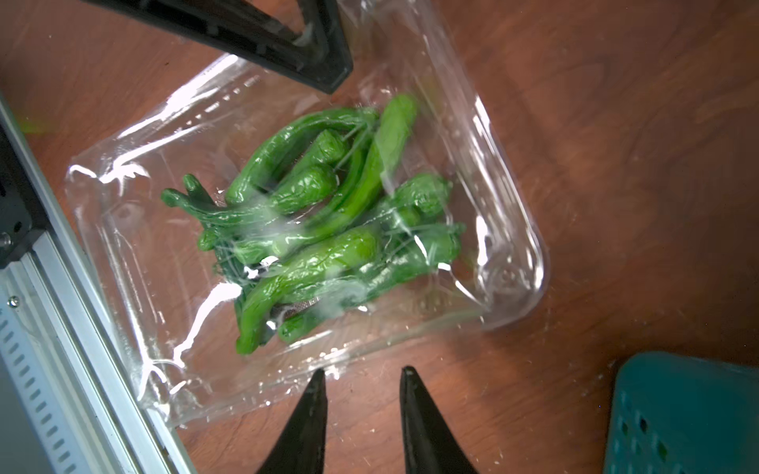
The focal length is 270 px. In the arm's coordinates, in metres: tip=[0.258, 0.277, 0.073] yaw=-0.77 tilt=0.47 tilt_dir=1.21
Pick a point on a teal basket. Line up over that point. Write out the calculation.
Teal basket: pixel (684, 427)
Spot straight below the gripper: (393, 325)
Gap right in the image ~ 0.105 m
Gap up in the image ~ -0.009 m
Image right, in the arm's axes = (cos(yaw), sin(yaw)) = (cos(-0.77), sin(-0.77)) = (0.718, -0.696)
Image up, in the arm's axes = (-sin(yaw), cos(yaw)) = (0.696, 0.718)
Move = gap right * image right + gap up * image up = 0.105 * (0.718, -0.696) + (-0.009) * (0.696, 0.718) = (0.069, -0.080) m
Goal = tip + move = (0.258, 0.277) + (0.069, -0.080) = (0.327, 0.197) m
Distance to move = sqrt(0.069**2 + (-0.080)**2) = 0.106 m
Already lined up (within 0.02 m)? 0.106 >= 0.02, so no
